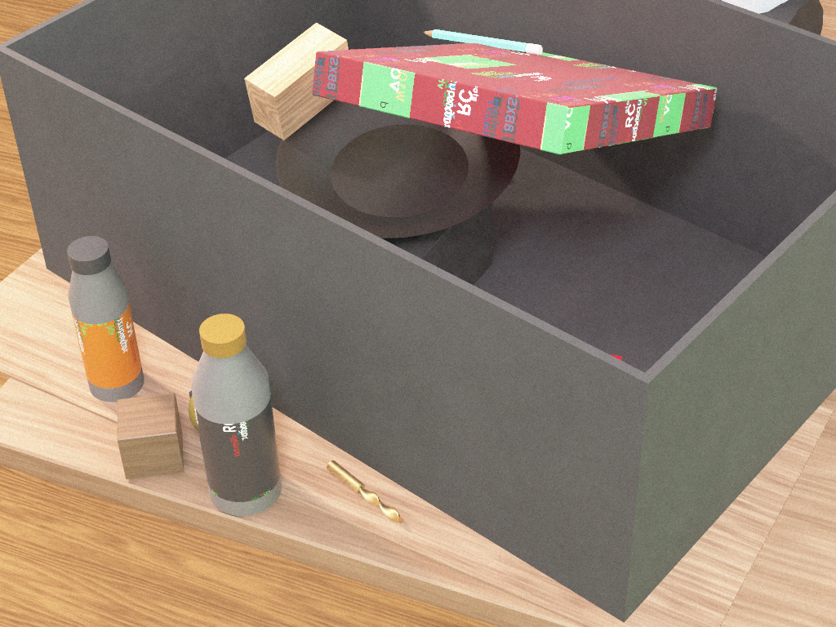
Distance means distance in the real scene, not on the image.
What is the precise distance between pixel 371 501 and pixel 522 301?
9.83 inches

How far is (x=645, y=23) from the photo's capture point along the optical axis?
1246mm

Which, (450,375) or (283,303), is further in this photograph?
(283,303)

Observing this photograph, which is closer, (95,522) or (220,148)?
(220,148)

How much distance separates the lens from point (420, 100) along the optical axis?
107.5cm

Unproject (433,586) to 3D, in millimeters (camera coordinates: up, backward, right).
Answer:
(-189, -1046, 10)

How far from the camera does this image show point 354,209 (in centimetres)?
120.8

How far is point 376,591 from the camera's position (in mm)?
1894

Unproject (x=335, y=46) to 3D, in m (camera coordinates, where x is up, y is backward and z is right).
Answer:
(0.217, -1.236, -0.067)

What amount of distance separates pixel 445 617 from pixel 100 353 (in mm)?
836

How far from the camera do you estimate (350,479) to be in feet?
3.620

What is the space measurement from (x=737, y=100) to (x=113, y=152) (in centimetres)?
49.7

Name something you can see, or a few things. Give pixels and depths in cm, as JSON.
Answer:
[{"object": "block", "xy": [150, 436], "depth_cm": 109.5}, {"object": "box", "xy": [515, 95], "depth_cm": 103.1}]

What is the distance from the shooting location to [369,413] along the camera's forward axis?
1.084 meters

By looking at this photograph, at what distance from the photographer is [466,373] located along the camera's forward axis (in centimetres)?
97.9

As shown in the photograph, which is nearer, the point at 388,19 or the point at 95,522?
the point at 388,19

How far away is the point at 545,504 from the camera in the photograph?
998mm

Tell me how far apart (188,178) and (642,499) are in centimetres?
39.5
